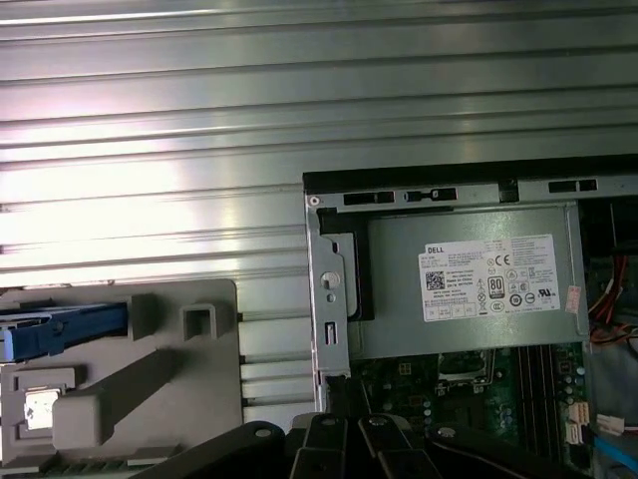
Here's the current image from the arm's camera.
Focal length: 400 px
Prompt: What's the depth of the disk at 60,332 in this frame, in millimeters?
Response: Somewhere near 242 mm.

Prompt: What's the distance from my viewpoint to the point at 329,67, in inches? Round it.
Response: The camera is 15 in from the point at 329,67.

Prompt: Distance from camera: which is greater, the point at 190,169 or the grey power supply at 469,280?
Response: Probably the point at 190,169.

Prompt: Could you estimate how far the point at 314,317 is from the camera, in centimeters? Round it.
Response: Somewhere near 20 cm.

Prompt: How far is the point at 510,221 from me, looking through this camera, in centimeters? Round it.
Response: 22 cm or so.

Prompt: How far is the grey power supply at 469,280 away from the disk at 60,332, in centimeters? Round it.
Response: It comes to 25 cm.

